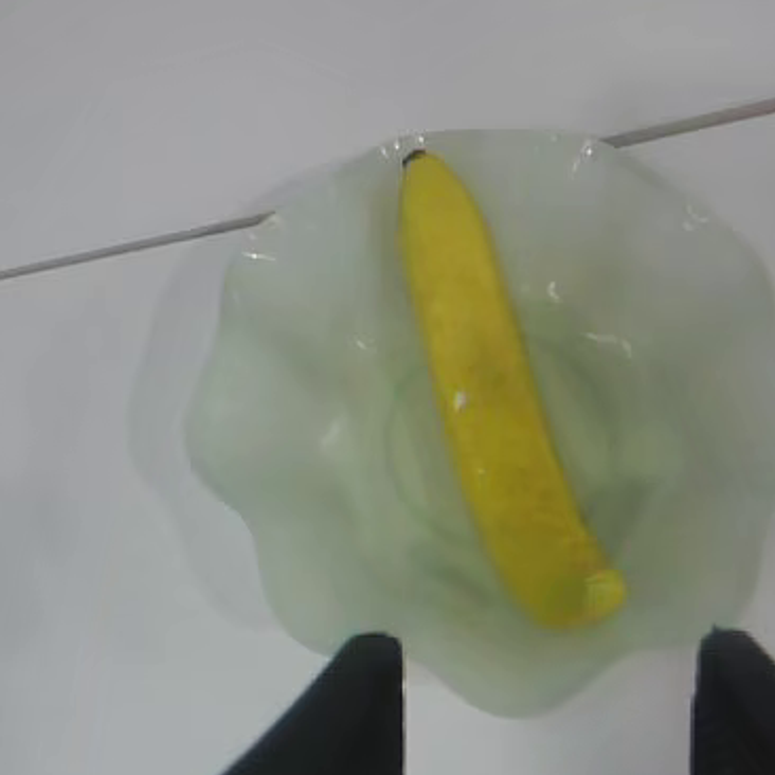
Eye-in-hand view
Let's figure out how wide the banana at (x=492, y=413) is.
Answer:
3.7 cm.
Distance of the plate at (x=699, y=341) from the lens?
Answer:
41.0 cm.
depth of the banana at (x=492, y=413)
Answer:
38.2 cm.
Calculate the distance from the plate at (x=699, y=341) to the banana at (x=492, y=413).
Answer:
9.0 cm.
